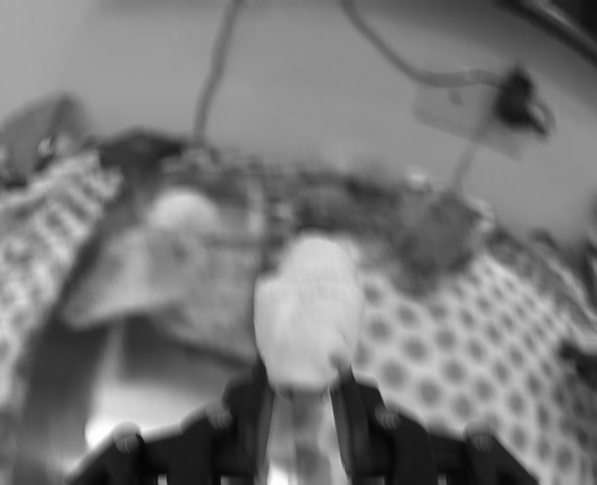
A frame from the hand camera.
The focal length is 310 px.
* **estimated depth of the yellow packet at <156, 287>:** 18.0 centimetres
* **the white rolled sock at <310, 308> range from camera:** 9.9 centimetres
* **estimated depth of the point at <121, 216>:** 27.4 centimetres
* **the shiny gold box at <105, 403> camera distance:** 16.2 centimetres
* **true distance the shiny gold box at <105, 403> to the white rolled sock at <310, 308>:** 17.5 centimetres
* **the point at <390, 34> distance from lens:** 31.0 centimetres
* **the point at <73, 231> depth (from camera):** 28.9 centimetres
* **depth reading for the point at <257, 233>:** 31.5 centimetres
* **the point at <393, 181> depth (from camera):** 43.8 centimetres
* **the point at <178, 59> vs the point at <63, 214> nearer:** the point at <63, 214>
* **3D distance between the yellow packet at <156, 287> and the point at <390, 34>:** 37.6 centimetres
